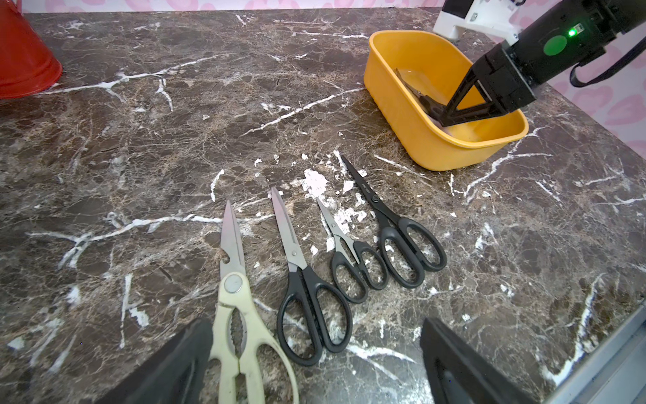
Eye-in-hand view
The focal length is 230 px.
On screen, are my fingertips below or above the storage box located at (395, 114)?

In the image, the fingertips are below the storage box located at (395, 114).

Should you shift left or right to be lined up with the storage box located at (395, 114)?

Right, no doubt.

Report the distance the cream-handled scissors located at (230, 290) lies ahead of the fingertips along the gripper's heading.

It's 81 millimetres.

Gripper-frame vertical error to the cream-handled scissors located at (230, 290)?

It's 67 millimetres down.

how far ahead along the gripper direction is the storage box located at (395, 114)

Estimated 282 millimetres.

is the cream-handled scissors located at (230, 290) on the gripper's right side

No

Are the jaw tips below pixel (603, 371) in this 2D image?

No.

